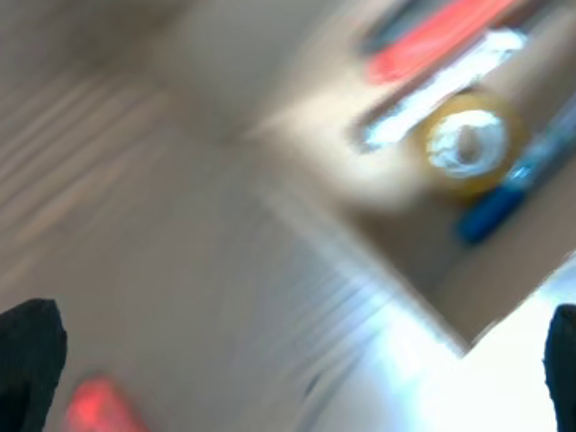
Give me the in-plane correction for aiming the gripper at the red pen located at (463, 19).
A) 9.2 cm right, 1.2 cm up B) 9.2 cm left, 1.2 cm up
A
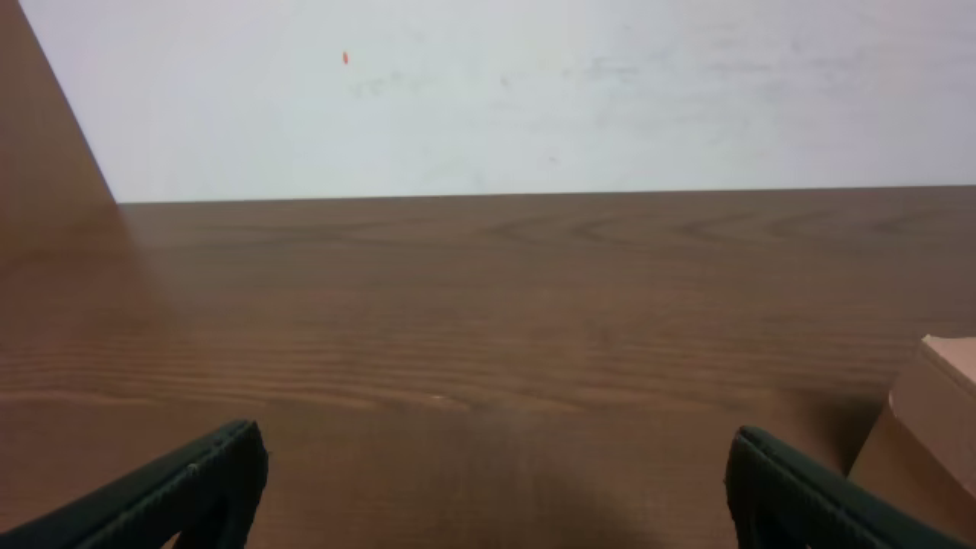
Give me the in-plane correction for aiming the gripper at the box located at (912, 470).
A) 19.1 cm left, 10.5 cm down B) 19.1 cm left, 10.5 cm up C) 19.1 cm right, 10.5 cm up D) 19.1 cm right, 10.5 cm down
D
